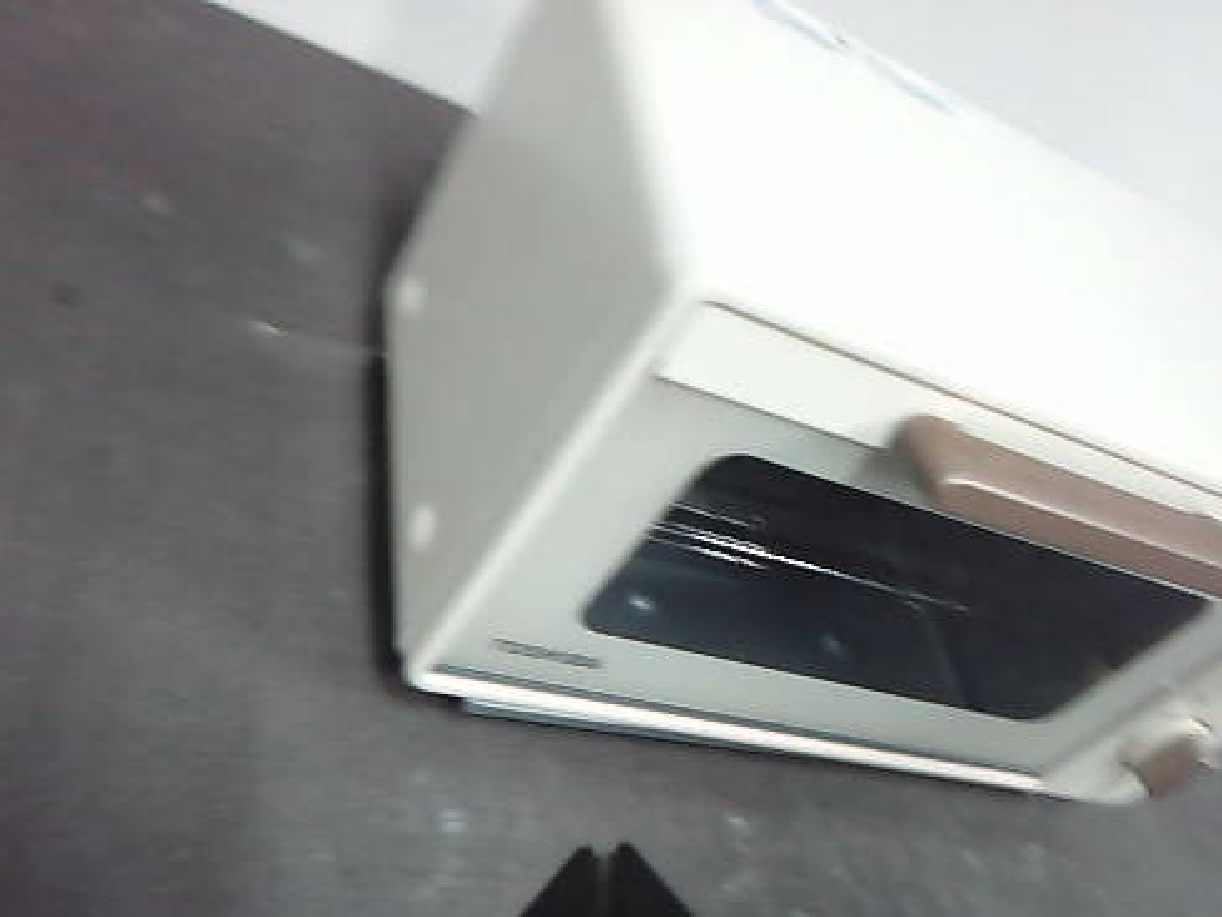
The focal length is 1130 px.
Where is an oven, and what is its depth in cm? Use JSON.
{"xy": [840, 479], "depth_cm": 32.4}
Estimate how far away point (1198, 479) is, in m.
0.342
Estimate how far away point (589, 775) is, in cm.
42.7
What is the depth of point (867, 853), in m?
0.476
